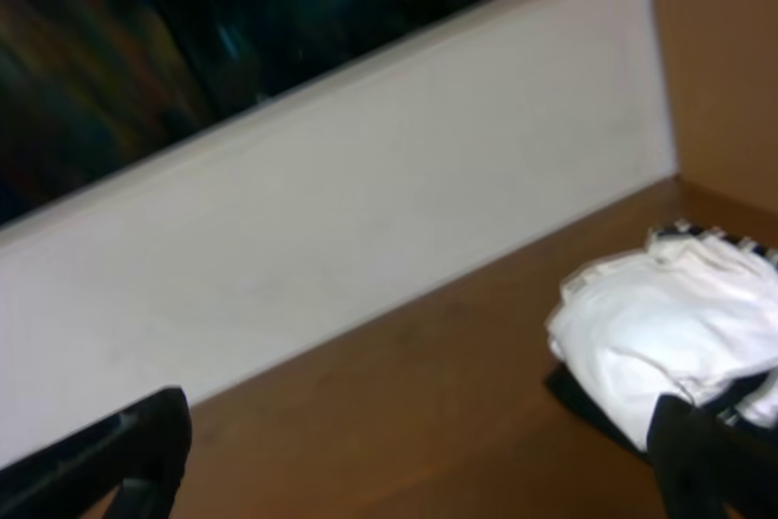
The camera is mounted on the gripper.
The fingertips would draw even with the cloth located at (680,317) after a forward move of 25.7 cm.
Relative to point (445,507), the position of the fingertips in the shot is higher.
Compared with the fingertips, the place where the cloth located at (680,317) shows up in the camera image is higher.
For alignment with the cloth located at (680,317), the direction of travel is right.
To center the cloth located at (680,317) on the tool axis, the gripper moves 21.3 cm to the right and 13.2 cm down.
